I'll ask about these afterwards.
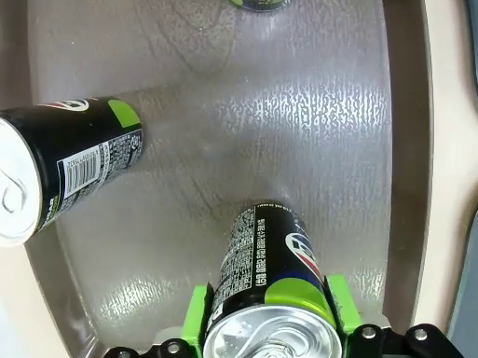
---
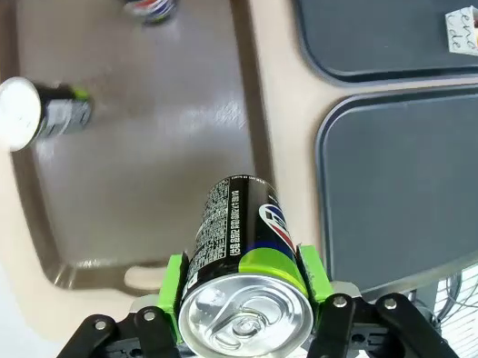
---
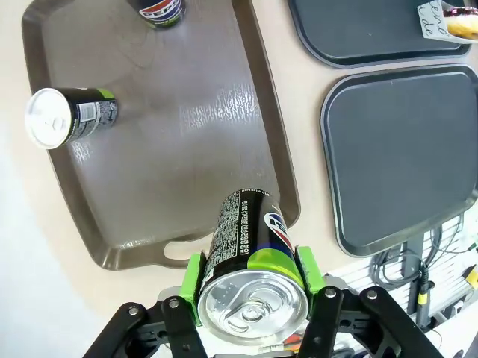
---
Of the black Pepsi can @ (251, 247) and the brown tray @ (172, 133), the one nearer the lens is the black Pepsi can.
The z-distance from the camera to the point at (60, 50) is 264mm.
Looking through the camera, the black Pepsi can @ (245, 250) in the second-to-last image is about 120mm away.
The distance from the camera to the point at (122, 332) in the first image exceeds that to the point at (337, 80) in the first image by 61mm.
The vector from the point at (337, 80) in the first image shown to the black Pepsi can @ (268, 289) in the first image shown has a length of 144mm.
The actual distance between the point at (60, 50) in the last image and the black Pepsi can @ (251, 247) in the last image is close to 339mm.
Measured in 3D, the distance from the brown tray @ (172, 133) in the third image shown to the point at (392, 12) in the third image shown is 343mm.
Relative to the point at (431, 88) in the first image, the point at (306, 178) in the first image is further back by 42mm.
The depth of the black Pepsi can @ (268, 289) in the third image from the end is 110mm.
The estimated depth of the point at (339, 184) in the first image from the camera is 217mm.
